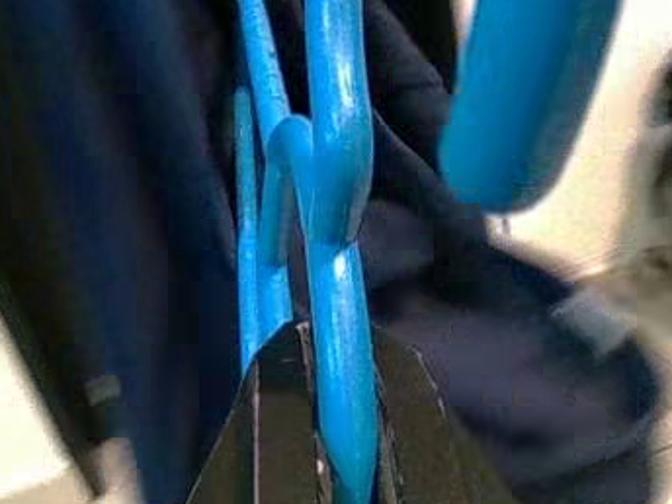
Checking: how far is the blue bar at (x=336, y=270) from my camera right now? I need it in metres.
0.085 metres
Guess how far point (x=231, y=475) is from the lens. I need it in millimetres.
73 millimetres
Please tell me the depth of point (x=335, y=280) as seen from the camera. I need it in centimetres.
8.4 centimetres
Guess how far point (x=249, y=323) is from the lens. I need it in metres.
0.129 metres
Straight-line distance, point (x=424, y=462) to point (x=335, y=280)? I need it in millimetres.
21 millimetres
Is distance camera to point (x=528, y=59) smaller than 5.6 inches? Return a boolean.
True
